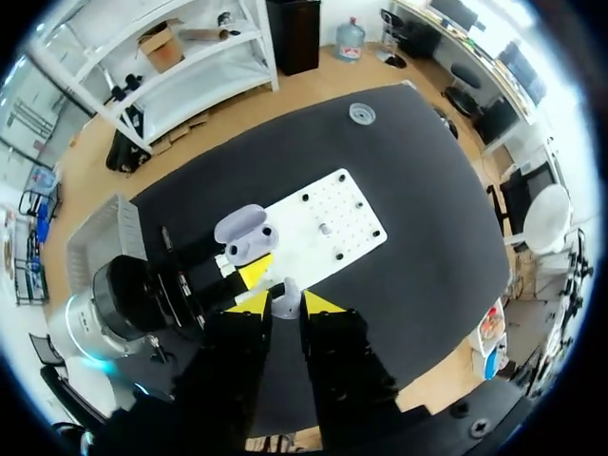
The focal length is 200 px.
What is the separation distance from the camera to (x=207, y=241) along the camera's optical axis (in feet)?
0.60

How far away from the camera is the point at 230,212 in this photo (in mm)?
372

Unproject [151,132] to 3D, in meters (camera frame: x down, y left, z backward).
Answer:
(-0.693, 1.093, -1.163)

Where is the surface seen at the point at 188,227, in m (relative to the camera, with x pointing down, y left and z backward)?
(0.012, 0.210, -0.370)

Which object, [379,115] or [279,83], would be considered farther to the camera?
[279,83]

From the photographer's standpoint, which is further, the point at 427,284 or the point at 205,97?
the point at 205,97

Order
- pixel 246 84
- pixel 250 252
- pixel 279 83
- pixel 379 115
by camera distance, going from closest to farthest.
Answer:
pixel 250 252
pixel 379 115
pixel 246 84
pixel 279 83

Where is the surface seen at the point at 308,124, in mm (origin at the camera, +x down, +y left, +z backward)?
(-213, -35, -406)

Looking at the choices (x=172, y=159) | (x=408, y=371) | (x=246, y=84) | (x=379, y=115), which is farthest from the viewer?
(x=172, y=159)

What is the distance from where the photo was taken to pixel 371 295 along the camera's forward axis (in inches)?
12.90

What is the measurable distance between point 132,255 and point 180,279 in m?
0.25

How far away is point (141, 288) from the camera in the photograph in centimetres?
12.2

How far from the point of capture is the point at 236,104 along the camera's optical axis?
1345 mm

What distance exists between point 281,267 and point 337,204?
0.15m

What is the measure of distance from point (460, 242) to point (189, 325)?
51.3cm

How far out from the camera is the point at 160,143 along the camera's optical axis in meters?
1.27

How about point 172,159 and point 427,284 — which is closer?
point 427,284

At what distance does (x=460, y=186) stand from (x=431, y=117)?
0.700 ft

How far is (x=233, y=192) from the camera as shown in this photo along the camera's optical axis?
0.38m

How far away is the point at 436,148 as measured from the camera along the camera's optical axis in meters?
0.39

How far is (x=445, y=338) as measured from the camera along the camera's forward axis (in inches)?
11.54

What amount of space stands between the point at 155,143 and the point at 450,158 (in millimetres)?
1824

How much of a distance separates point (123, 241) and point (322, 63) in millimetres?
1973
